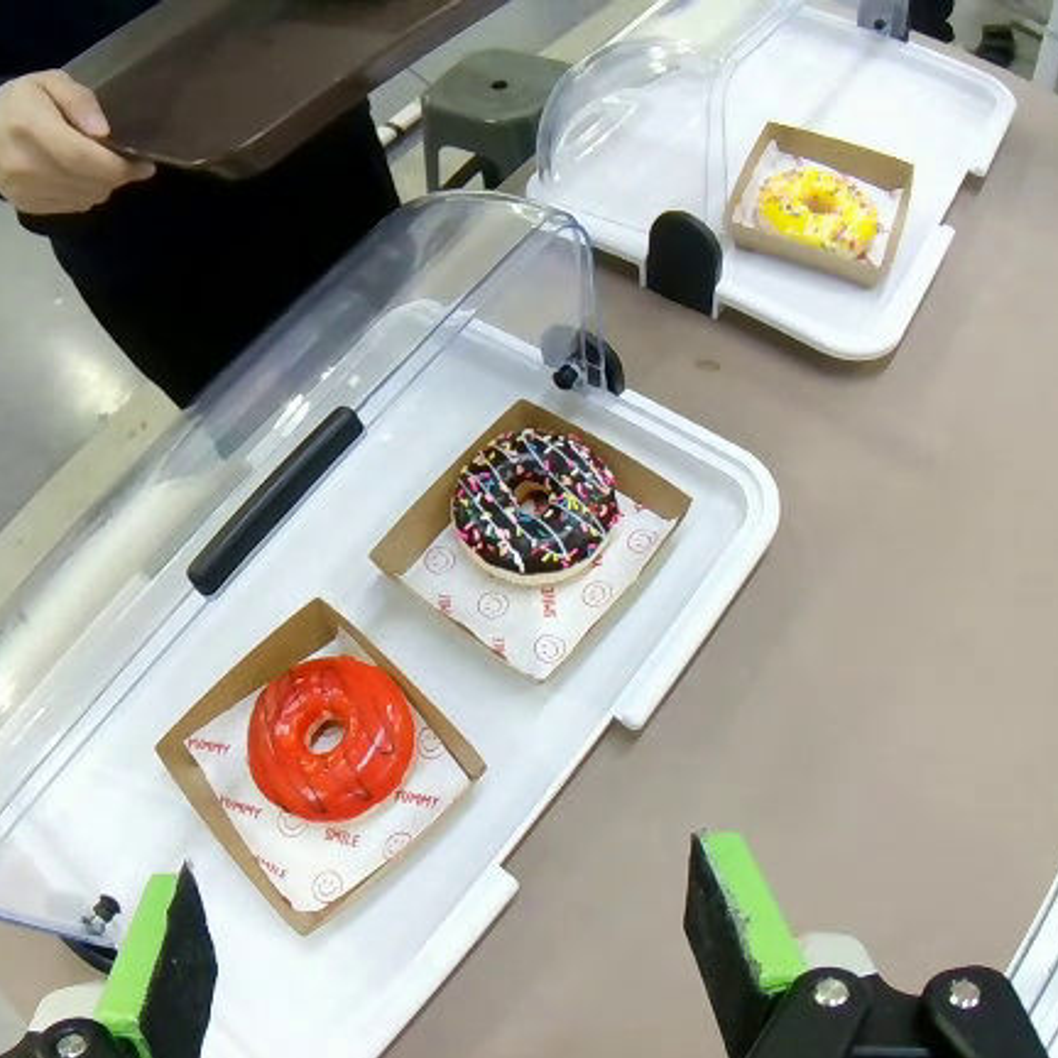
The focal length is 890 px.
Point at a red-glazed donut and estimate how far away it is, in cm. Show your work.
Position in the image: (331, 691)
Edge pixels: (248, 739), (412, 739)
Apparent span = 412 - 248 = 164 px
Real span ≈ 8.9 cm
Distance = focal length · real span / apparent span = 890 · 8.9 / 164 = 48.3 cm
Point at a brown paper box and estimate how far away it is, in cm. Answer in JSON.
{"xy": [870, 165], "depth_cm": 59.2}
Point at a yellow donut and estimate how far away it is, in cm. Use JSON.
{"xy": [809, 206], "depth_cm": 57.2}
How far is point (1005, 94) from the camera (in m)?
0.613
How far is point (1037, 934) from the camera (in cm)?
49.3
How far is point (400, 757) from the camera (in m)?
0.453
